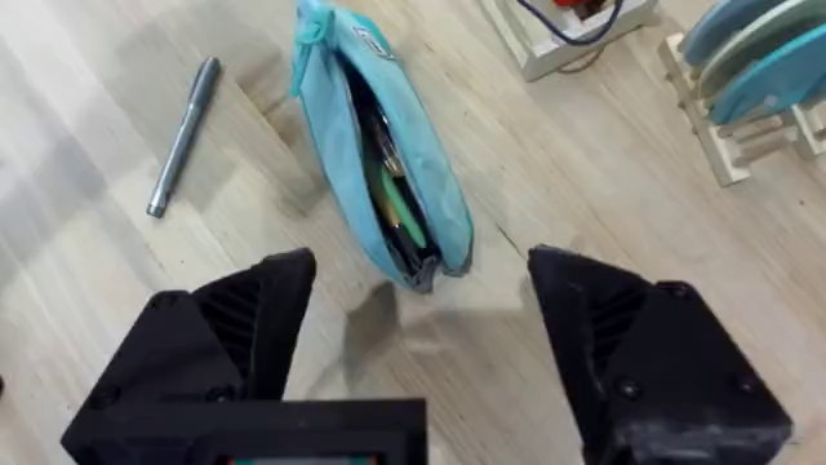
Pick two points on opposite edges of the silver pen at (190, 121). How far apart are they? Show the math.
True span ~ 14.1 cm
Endpoints: (155, 216), (215, 57)
Apparent span = sqrt((215 - 155)**2 + (216 - 57)**2) = 170 px
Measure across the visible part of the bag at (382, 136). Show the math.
True span ~ 7.9 cm
Endpoints: (322, 165), (426, 115)
Apparent span = sqrt((426 - 322)**2 + (165 - 115)**2) = 115 px
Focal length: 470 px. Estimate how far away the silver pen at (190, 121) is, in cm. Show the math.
Depth = focal length * true span / apparent span = 470 * 14.1 / 170 = 39.0 cm
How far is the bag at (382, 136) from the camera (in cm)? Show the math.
Depth = focal length * true span / apparent span = 470 * 7.9 / 115 = 32.3 cm
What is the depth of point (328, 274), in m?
0.372
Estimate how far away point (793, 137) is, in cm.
33.3
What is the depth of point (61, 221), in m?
0.389
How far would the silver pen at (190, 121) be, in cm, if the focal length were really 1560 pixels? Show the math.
Depth = focal length * true span / apparent span = 1560 * 14.1 / 170 = 129.4 cm
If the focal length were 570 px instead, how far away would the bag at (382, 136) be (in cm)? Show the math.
Depth = focal length * true span / apparent span = 570 * 7.9 / 115 = 39.2 cm
